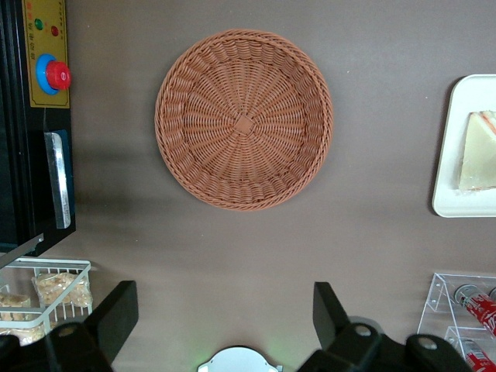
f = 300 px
Sideways, where's the reddish-brown wicker basket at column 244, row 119 compared to the fingertips? Give it in m. Tell me briefly.

Should be 0.005 m right.

if the hand moves 0.2 m straight ahead, does it still fall short of the reddish-brown wicker basket
Return a boolean.

true

